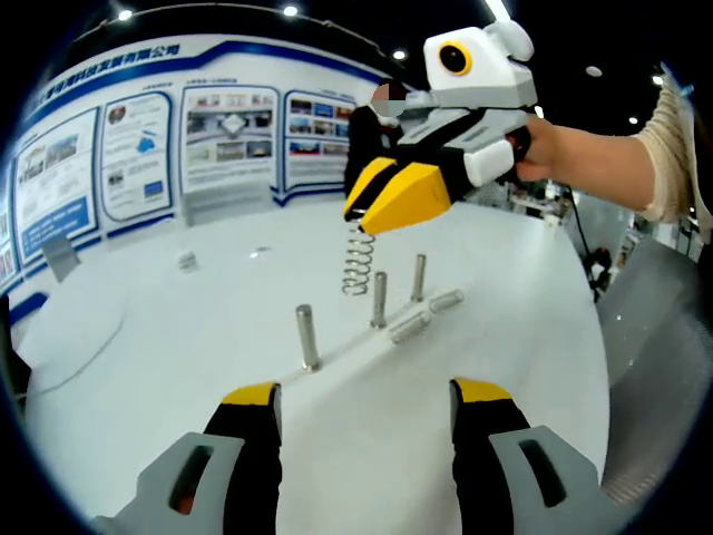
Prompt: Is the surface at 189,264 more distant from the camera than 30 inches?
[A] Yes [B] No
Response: B

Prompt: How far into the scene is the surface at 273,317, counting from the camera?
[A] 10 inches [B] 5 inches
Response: A

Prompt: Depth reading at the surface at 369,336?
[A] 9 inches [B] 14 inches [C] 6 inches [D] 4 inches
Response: A

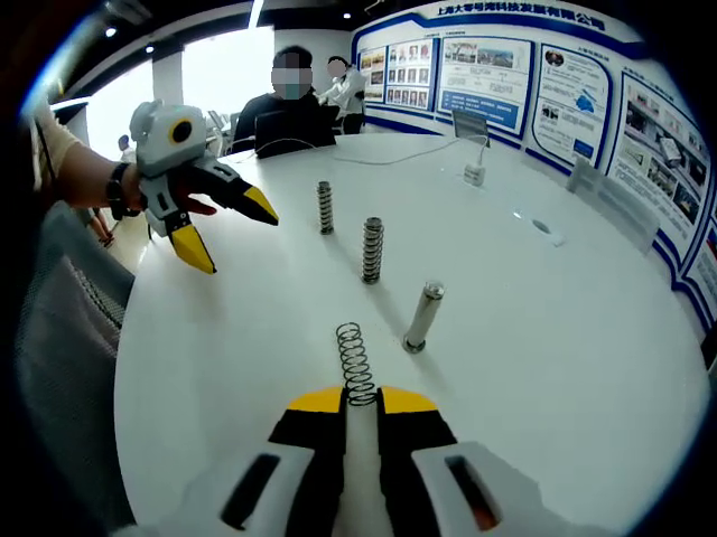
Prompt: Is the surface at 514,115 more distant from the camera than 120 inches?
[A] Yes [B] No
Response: B

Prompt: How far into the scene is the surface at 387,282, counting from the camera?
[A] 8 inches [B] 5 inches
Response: A

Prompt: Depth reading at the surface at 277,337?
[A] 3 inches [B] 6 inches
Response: B

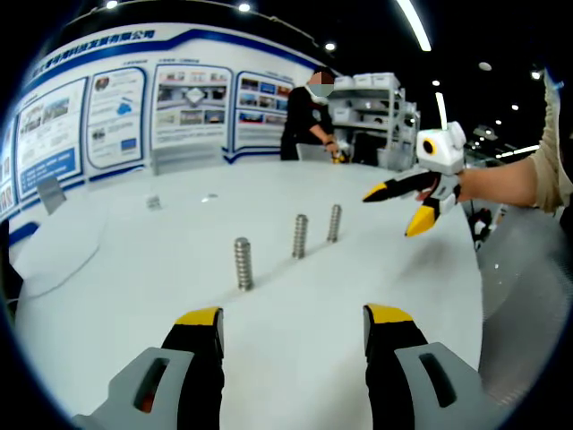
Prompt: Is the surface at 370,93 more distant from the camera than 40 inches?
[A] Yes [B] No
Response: A

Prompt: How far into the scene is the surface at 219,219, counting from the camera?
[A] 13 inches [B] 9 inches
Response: A

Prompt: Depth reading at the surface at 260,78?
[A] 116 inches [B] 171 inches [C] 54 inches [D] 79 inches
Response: D

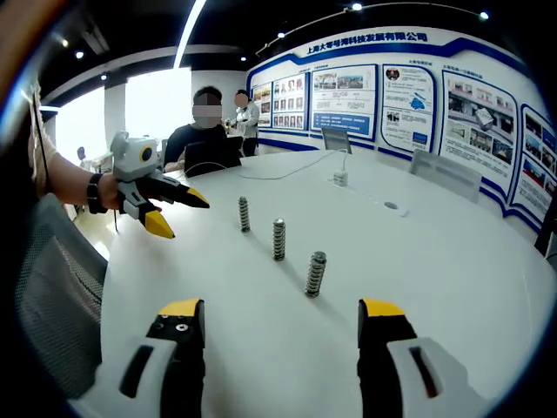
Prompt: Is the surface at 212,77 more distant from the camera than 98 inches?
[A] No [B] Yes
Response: B

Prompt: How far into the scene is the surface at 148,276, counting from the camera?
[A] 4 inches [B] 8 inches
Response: B

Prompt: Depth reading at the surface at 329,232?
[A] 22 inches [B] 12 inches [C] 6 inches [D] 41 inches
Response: B

